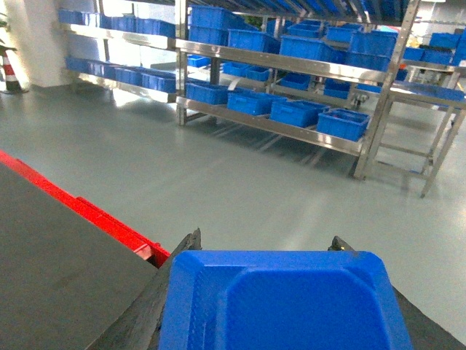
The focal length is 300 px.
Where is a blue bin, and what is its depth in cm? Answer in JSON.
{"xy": [271, 300], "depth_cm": 6.0}
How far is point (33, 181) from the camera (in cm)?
66.7
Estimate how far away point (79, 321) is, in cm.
37.9
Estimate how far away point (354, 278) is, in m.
0.062
